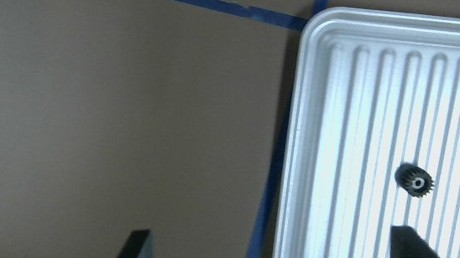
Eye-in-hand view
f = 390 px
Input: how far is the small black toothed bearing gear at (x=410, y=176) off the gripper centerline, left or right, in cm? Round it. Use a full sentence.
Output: The TCP must translate sideways to align with the small black toothed bearing gear at (x=410, y=176), by 12 cm right.
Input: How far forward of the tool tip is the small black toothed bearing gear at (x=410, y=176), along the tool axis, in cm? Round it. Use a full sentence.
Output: The forward distance from the fingertips along the gripper's pointing direction to the small black toothed bearing gear at (x=410, y=176) is 14 cm.
